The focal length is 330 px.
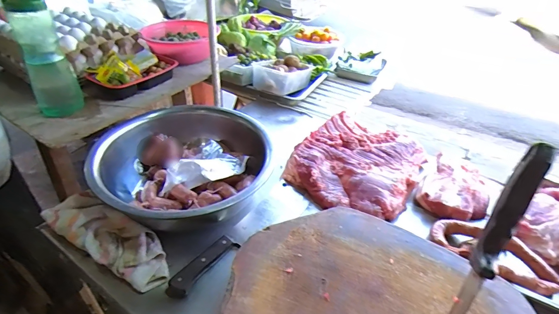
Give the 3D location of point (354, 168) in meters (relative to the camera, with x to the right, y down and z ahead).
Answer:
(0.181, 0.029, 0.789)

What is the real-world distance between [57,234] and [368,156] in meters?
0.696

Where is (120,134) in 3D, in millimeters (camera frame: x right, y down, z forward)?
(-366, -53, 754)

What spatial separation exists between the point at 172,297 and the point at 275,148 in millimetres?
561

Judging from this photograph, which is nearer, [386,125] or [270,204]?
[270,204]

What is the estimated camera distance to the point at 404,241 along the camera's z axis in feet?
1.865

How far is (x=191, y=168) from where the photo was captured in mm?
623

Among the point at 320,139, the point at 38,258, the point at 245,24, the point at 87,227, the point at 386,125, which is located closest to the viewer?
the point at 87,227

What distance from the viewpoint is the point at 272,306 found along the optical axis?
0.467 meters

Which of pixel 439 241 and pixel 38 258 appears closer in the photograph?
pixel 439 241

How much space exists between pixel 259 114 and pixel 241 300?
0.716 m

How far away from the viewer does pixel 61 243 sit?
2.122 ft

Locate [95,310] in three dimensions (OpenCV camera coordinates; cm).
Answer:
(-46.3, 38.6, 82.1)

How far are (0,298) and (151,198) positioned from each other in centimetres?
86.7

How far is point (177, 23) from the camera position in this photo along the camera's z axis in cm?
112.6

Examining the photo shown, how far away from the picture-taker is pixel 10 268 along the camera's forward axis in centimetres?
100.6

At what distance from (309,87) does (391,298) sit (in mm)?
843

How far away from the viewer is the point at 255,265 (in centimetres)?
51.3

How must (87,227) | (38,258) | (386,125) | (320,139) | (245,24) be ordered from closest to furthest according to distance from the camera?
(87,227), (320,139), (38,258), (245,24), (386,125)

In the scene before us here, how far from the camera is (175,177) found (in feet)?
2.175

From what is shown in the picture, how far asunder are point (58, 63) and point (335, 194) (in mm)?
686

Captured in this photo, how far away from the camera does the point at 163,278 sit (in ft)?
1.938

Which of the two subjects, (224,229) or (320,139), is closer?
(224,229)
